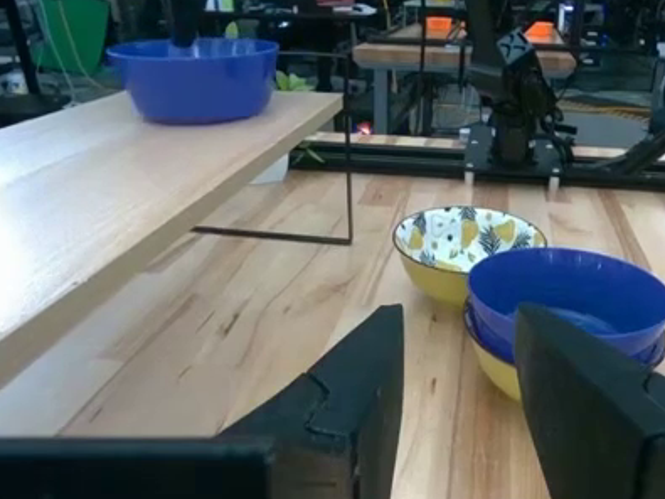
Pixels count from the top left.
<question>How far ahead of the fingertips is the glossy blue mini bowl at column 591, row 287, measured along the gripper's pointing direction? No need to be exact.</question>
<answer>Roughly 24 centimeters ahead of the tips.</answer>
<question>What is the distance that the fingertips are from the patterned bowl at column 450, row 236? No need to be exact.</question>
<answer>38 centimeters in a straight line.</answer>
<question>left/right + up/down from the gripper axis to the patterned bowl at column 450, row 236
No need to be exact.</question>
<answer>It's 2 centimeters right and 11 centimeters down in the gripper's frame.</answer>
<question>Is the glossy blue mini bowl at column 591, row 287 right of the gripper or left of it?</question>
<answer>The answer is right.</answer>
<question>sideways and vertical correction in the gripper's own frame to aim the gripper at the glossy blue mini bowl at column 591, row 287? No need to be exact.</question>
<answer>Shift 11 centimeters right and 10 centimeters down.</answer>
